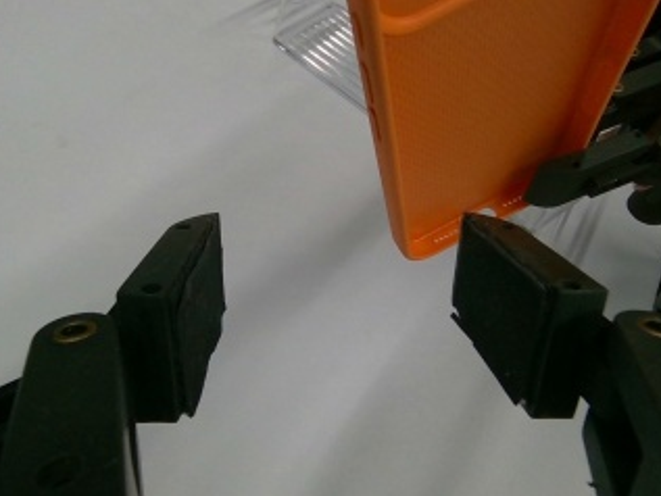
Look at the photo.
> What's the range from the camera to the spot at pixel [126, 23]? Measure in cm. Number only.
32.0
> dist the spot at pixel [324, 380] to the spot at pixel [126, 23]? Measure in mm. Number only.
285
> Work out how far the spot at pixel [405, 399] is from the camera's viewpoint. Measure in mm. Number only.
243
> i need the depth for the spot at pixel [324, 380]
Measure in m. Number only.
0.235
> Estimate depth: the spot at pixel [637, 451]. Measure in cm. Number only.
6.4
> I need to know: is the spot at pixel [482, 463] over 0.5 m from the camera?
no
